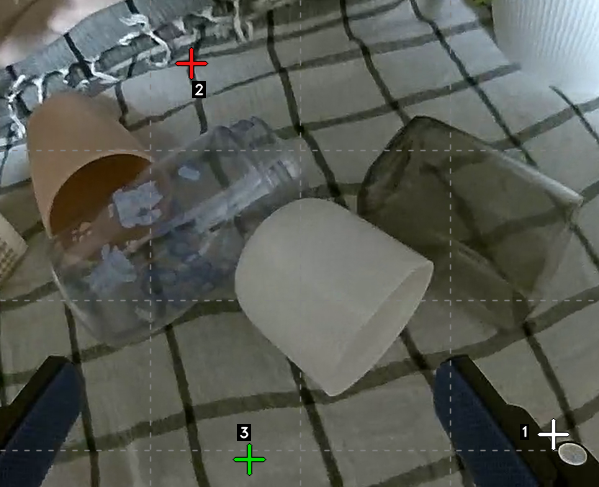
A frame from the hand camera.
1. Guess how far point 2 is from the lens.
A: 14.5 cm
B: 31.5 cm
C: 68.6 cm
B
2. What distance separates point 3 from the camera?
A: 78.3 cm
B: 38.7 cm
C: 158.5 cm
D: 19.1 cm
D
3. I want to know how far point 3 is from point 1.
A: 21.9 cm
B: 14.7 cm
B
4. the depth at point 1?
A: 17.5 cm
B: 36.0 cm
A
